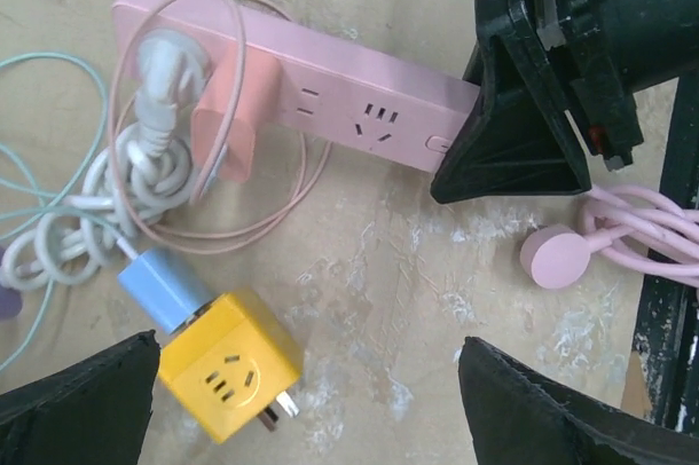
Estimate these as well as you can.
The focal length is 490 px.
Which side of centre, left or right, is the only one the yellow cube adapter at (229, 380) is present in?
left
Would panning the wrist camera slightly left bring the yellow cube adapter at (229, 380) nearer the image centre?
yes
